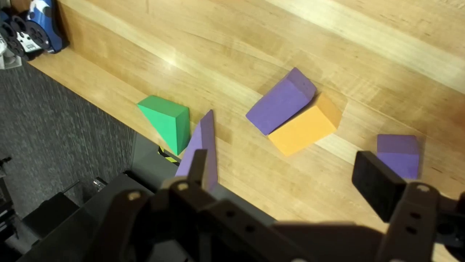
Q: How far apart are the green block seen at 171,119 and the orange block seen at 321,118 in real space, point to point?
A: About 21.4 cm, straight-line.
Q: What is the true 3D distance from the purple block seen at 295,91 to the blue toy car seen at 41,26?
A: About 40.0 cm apart.
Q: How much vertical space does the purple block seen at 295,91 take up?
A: It stands 4.1 cm high.
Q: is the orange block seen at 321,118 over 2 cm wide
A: Yes
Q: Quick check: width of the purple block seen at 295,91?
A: Close to 3.8 cm.
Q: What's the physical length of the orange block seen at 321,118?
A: I'd guess 8.2 cm.
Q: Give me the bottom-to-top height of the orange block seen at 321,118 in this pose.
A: I'd say 4.3 cm.
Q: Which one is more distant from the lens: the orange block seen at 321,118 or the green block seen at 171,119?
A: The green block, by depth.
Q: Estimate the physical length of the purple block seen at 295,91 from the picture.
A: That's around 8.1 cm.
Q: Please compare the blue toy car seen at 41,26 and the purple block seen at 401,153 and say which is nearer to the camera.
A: The purple block is closest.
